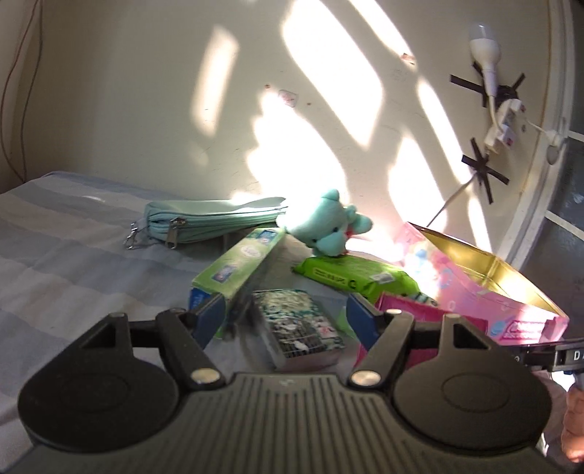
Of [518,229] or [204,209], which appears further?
[518,229]

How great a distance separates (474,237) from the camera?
2.072 ft

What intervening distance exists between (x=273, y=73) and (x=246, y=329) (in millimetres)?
404

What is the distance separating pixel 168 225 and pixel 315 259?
0.567ft

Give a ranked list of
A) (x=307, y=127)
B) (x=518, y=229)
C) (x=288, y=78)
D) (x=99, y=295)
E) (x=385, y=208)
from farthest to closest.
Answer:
1. (x=518, y=229)
2. (x=385, y=208)
3. (x=307, y=127)
4. (x=288, y=78)
5. (x=99, y=295)

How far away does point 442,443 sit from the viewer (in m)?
0.035

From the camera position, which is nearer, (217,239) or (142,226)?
(142,226)

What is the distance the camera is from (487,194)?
1.902ft

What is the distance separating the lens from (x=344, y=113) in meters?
0.455

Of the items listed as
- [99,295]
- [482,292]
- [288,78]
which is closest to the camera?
[99,295]

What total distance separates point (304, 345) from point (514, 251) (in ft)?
2.771

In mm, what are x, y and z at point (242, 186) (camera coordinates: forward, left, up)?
(486, 76, 88)

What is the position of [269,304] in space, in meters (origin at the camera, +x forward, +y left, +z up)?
(0.220, 0.013, -0.057)

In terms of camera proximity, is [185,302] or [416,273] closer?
[185,302]

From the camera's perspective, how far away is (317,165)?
1.607 feet

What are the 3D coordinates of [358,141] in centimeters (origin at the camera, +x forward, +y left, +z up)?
(48.1, -14.0, 17.7)

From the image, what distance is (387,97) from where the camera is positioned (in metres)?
0.449

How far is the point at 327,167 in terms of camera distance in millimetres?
495

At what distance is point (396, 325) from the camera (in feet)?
0.288

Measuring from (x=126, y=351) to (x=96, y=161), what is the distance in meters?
0.497

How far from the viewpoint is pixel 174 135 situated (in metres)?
0.426

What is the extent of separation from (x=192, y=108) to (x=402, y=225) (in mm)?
470

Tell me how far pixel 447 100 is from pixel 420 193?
224 mm
